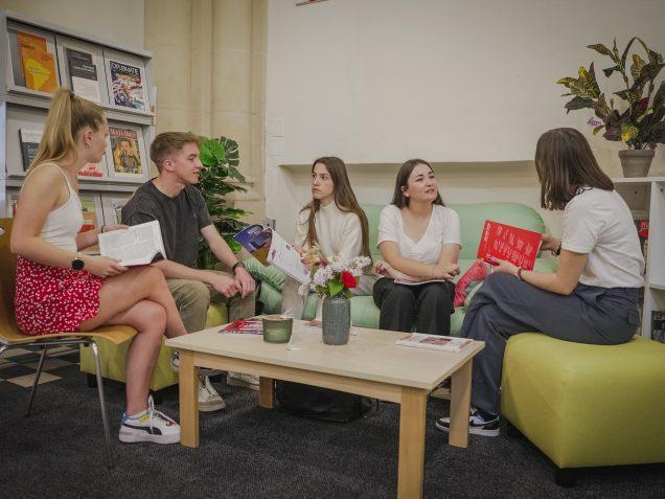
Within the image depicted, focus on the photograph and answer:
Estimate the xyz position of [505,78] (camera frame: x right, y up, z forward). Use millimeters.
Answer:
(1012, 997, 3396)

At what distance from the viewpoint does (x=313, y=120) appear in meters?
4.02

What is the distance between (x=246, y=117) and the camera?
161 inches

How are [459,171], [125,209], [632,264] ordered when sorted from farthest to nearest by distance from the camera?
[459,171] → [125,209] → [632,264]

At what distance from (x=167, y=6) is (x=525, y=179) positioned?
2681mm

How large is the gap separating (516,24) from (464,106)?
1.73 ft

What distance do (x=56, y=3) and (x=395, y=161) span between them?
241 centimetres

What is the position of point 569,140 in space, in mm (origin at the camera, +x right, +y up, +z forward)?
(853, 392, 2092)

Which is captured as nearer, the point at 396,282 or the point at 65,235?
the point at 65,235

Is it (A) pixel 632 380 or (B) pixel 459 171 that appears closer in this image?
(A) pixel 632 380

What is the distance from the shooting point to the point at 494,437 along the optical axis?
2.19 meters

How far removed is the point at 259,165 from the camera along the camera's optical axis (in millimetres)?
4188

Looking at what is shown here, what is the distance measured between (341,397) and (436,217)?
1101 mm

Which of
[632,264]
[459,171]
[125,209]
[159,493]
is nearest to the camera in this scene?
[159,493]

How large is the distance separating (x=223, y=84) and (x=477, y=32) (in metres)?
1.72

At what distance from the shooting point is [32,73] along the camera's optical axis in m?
2.99

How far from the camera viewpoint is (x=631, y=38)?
3.10 metres

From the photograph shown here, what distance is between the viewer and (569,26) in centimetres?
323

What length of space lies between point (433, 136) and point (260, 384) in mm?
1933

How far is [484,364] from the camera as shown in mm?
2193

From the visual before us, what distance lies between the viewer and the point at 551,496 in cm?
173

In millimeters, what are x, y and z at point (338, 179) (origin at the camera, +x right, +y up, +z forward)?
(31, 381, 3156)
